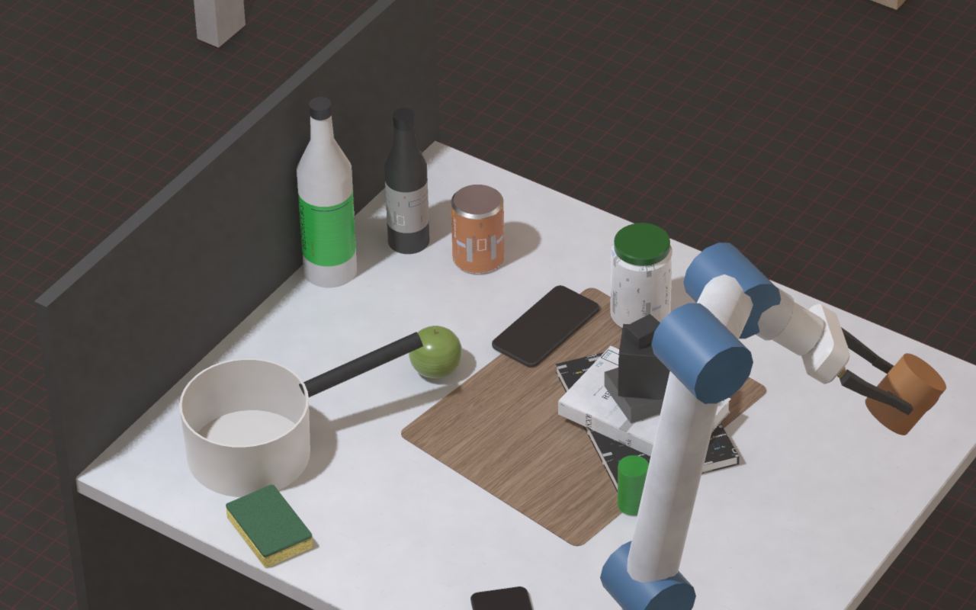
**Question:** Please compute the straight-line distance between the pot at 260,418 and the cylinder at 630,483. Use a full sentence.
**Answer:** The vector from the pot at 260,418 to the cylinder at 630,483 has a length of 0.53 m.

**Question:** please estimate depth for the bottle at 406,188
Use a full sentence.
**Answer:** The z-distance from the camera to the bottle at 406,188 is 4.58 m.

**Question:** How far off is the pot at 260,418 from whoever took this picture? Use a full sentence.
**Answer:** Looking through the camera, the pot at 260,418 is about 4.41 m away.

**Question:** The cylinder at 630,483: less than 9 m from camera?
**Answer:** yep

**Question:** i need the depth for pixel 258,449
Use a full sentence.
**Answer:** Seen from the camera, pixel 258,449 lies at a depth of 4.25 m.

